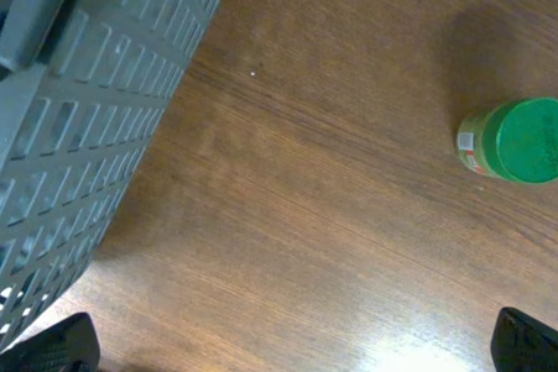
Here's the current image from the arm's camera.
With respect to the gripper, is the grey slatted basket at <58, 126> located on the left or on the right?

Left

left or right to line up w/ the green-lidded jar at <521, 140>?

Right

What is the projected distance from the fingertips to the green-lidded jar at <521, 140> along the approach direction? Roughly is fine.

Approx. 22 cm

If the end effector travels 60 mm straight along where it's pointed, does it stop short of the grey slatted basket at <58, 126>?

Yes

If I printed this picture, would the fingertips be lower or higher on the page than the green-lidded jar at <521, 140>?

Lower

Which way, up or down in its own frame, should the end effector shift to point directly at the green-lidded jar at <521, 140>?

Down

